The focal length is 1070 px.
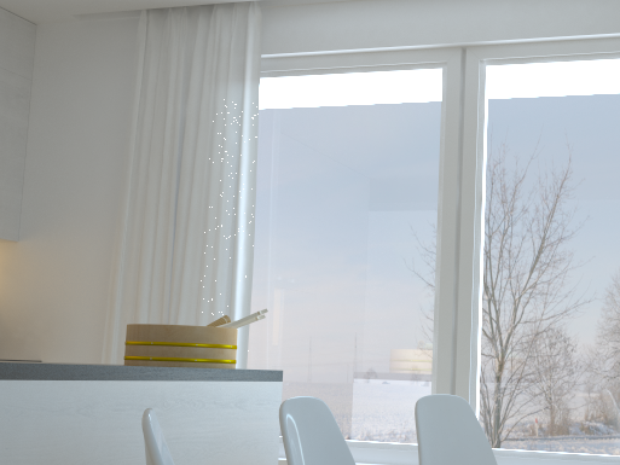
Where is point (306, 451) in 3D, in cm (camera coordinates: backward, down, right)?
(-231, 47, -1)

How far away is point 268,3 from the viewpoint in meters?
5.27

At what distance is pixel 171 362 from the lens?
11.7 ft

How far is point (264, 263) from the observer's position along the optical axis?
520 centimetres

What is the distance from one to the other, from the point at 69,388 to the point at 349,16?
2864 mm

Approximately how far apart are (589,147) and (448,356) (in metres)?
1.12

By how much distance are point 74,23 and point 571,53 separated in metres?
2.61

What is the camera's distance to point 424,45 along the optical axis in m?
4.93

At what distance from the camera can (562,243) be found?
463cm

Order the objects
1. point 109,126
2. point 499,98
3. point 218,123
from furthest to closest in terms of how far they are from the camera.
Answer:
point 109,126 → point 218,123 → point 499,98

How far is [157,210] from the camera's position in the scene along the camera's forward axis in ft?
17.4

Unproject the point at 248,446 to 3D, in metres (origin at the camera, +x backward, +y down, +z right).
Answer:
(-3.61, 0.71, -0.20)

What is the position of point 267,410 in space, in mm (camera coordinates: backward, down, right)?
(-3748, 617, -144)

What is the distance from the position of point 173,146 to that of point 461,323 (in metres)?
1.66

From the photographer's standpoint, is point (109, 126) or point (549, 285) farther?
point (109, 126)

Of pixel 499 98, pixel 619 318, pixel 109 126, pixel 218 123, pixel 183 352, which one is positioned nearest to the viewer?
pixel 183 352

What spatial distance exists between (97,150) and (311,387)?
1656 mm

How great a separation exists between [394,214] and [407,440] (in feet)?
3.40

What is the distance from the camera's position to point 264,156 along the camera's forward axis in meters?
5.28

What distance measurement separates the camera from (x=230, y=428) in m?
3.50

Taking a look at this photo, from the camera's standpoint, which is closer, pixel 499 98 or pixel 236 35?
pixel 499 98

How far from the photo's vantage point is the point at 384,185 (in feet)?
16.4

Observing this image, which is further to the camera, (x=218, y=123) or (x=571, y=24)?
(x=218, y=123)
